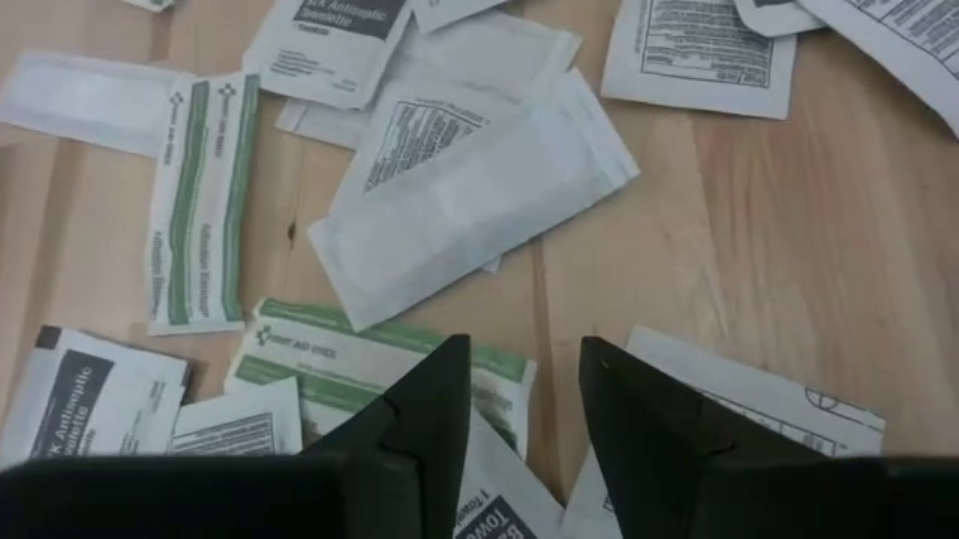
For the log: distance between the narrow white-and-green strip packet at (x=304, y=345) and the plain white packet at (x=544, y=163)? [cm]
Approximately 8.1 cm.
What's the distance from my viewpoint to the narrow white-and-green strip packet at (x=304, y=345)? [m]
It's roughly 0.134 m from the lens.
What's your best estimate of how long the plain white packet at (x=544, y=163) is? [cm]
Looks like 8.6 cm.
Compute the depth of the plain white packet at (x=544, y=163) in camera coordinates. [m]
Depth: 0.131 m.
